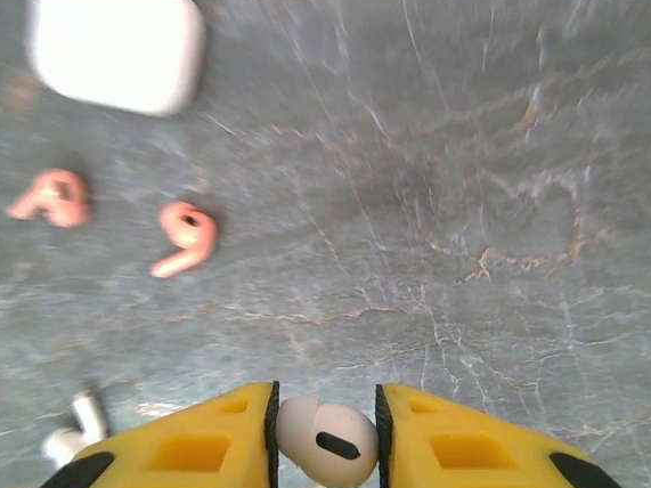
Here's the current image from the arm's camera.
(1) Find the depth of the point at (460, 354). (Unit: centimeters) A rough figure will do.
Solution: 16
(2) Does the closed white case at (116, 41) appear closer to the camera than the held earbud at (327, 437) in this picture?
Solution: No
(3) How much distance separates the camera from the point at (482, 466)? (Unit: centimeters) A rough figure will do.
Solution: 7
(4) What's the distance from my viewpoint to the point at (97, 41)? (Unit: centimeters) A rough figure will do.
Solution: 15
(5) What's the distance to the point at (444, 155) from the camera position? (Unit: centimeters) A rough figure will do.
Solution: 16
